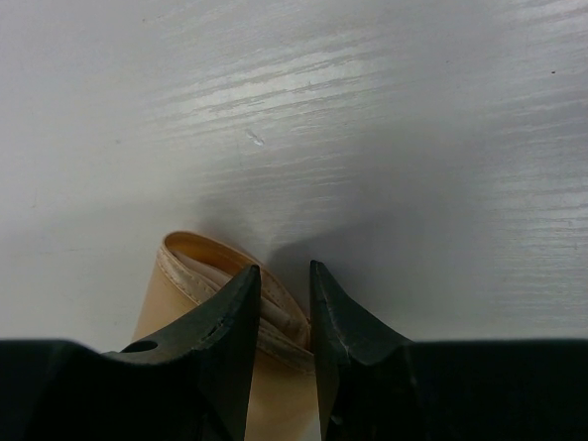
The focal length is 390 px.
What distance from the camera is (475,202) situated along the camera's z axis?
0.124 m

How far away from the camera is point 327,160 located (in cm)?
13.4

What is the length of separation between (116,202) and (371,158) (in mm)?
113

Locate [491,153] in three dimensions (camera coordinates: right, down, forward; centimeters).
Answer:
(5.9, -2.0, 11.7)

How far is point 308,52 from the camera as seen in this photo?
4.83 inches

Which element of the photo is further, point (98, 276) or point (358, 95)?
point (98, 276)

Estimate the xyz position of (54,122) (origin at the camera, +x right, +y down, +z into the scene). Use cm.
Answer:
(-10.2, -4.2, 16.6)

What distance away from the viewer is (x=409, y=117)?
0.121 metres

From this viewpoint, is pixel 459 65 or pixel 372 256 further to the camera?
pixel 372 256

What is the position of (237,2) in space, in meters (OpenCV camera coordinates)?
(-0.018, -0.069, 0.124)

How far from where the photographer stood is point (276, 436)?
15.9 centimetres

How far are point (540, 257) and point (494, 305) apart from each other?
2.3 centimetres

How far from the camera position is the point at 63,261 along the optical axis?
0.199m

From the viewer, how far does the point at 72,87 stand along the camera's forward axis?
15.6 centimetres

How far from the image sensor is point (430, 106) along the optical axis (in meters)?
0.117

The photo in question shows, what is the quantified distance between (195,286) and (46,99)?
4.05 inches

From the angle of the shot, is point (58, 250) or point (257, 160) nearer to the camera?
point (257, 160)

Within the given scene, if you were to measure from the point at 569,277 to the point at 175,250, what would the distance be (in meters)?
0.136

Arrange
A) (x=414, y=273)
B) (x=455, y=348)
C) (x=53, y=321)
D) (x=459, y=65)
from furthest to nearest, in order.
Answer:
(x=53, y=321) > (x=414, y=273) > (x=459, y=65) > (x=455, y=348)

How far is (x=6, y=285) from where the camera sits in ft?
0.734

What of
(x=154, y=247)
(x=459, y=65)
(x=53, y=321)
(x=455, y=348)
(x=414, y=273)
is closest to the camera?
(x=455, y=348)

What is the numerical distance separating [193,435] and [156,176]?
0.380 feet

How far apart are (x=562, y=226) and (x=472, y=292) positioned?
1.40 inches
